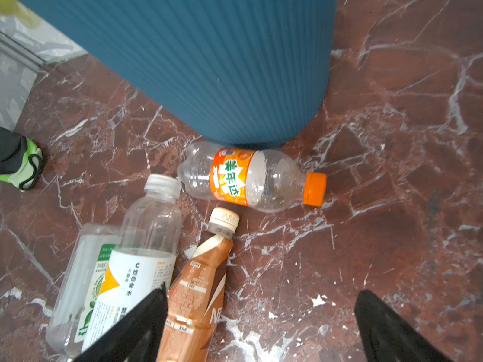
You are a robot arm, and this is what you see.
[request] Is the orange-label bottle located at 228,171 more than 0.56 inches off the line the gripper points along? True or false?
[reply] True
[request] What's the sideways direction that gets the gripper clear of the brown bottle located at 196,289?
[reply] right
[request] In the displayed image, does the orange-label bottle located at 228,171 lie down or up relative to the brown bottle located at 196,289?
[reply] up
